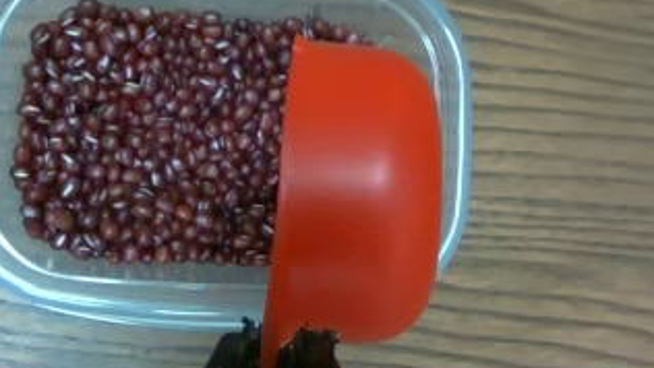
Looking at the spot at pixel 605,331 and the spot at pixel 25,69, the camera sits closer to the spot at pixel 25,69.
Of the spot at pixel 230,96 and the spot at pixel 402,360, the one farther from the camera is the spot at pixel 402,360.
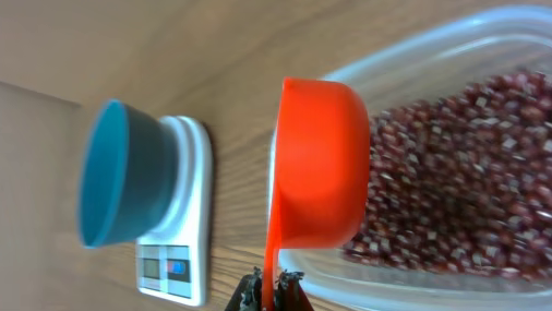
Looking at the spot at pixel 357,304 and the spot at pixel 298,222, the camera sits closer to the spot at pixel 298,222.
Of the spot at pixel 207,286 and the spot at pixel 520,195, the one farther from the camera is the spot at pixel 207,286.
